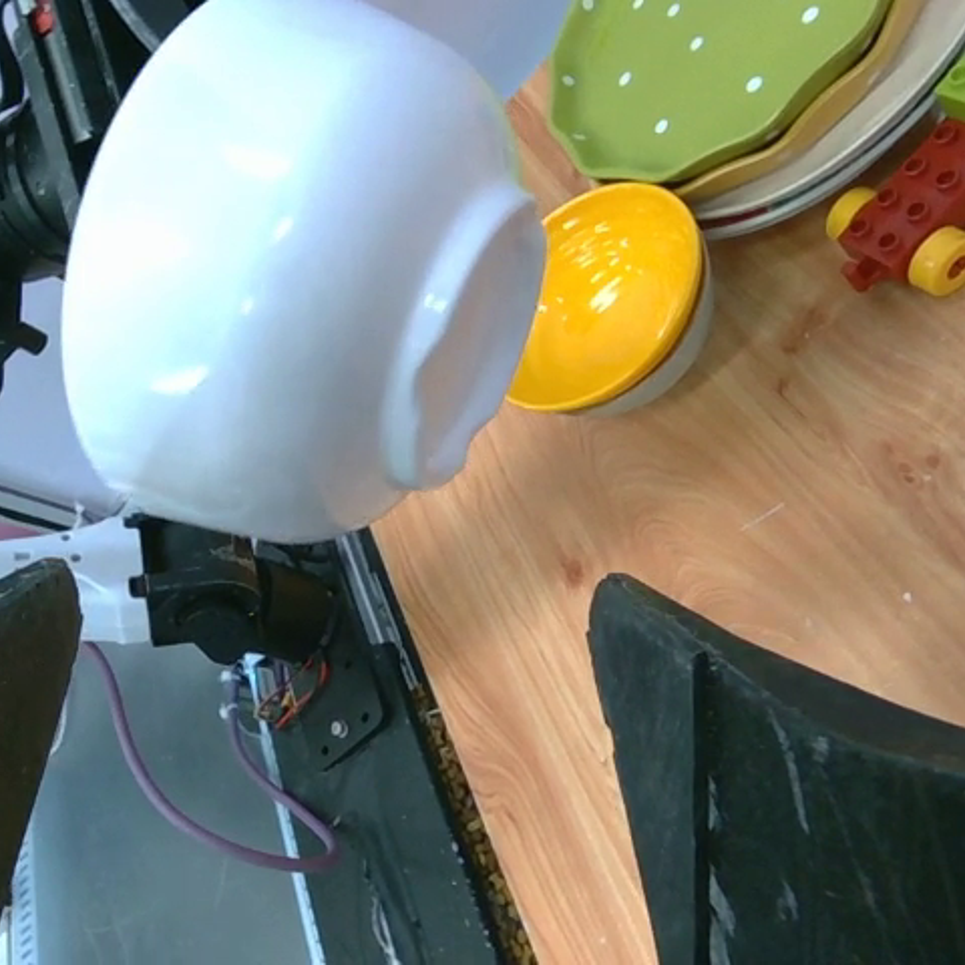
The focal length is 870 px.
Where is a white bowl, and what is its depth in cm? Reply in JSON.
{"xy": [306, 266], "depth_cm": 12.8}
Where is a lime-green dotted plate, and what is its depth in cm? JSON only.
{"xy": [684, 75], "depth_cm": 43.6}
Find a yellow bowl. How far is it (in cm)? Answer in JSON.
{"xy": [626, 246], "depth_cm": 43.5}
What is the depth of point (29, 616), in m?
0.13
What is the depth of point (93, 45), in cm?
22.8
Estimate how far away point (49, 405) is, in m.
0.79
